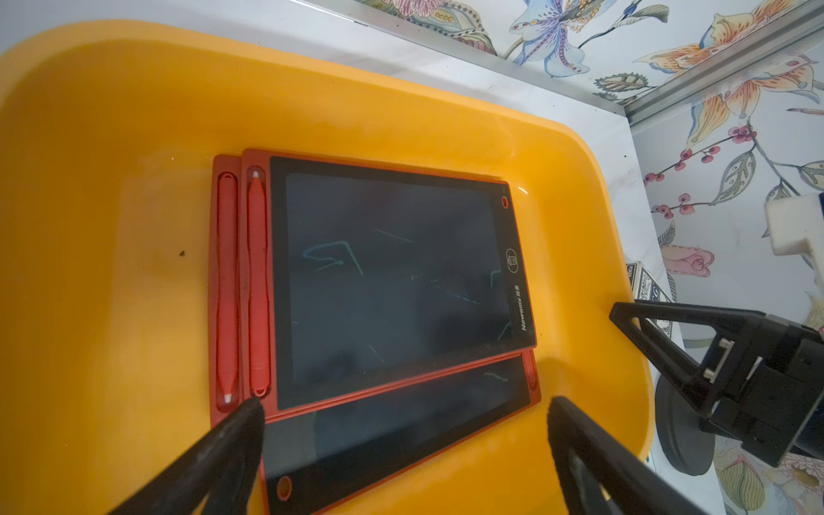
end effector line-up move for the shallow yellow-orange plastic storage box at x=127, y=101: Left by 12.3 centimeters and up by 8.6 centimeters
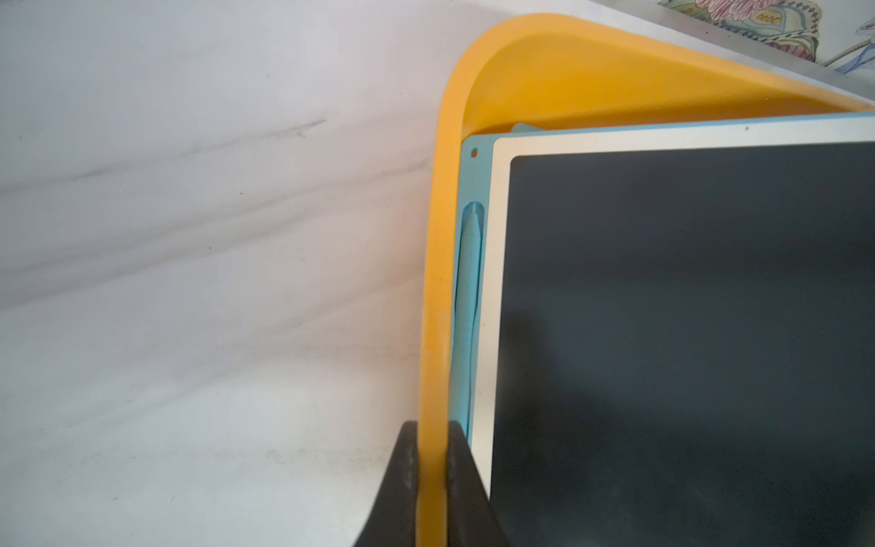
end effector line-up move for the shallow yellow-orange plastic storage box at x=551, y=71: Right by 4.7 centimeters and up by 9.8 centimeters
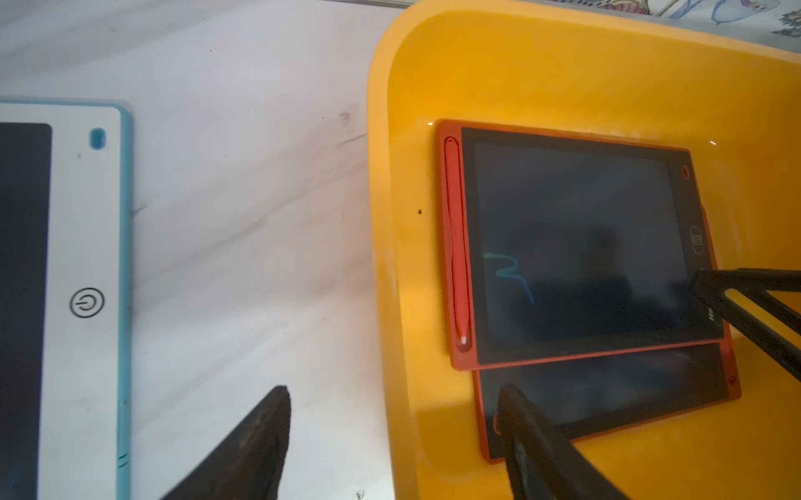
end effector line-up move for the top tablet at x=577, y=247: Right by 12.1 centimeters and up by 0.1 centimeters
